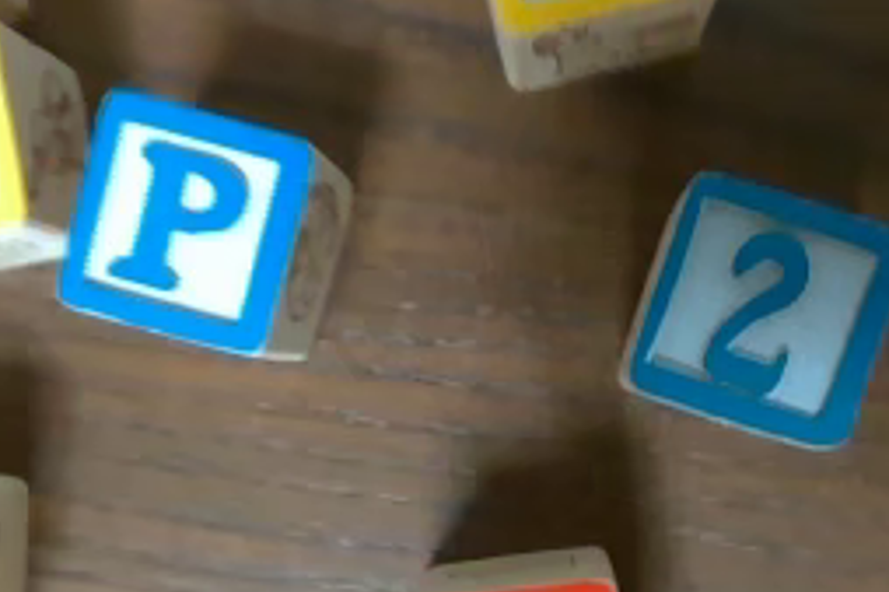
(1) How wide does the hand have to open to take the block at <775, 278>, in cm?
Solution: About 3.0 cm.
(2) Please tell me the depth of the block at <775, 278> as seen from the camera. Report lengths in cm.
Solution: About 14.6 cm.
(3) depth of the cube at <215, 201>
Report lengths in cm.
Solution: About 15.2 cm.
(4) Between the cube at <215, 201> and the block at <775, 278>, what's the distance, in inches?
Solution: About 2.9 in.
